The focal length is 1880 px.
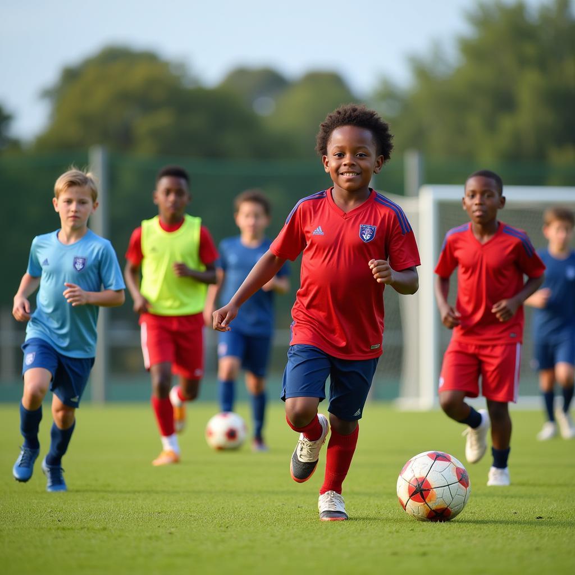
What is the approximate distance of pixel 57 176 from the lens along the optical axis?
31.1 meters

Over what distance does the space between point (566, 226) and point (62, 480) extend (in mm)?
7905

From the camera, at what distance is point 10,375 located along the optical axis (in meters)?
34.6

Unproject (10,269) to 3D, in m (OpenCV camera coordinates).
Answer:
(-4.55, -0.30, 30.94)

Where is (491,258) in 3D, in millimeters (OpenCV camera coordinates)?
(1341, -194, 12344)

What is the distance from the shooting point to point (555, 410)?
2456cm

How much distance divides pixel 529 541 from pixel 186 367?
7383mm

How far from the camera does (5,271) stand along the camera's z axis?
3114cm

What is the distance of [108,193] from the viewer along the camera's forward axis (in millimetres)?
28875

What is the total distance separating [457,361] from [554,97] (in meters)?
62.2

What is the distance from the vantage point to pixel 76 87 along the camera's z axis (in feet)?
246

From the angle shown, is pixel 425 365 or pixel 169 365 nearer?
pixel 169 365

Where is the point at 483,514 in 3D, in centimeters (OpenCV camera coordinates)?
(101, 117, 968)

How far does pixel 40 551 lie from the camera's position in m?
7.55

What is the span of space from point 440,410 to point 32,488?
15.2 m

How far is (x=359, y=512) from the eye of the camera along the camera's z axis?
977 centimetres

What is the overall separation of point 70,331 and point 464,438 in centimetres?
744

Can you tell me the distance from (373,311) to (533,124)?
64.0 meters

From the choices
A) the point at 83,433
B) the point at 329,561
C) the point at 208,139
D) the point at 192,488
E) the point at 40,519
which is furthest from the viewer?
the point at 208,139

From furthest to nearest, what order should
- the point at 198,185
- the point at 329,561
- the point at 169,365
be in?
the point at 198,185 > the point at 169,365 > the point at 329,561

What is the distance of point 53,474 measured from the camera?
1145cm

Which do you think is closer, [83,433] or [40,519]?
[40,519]
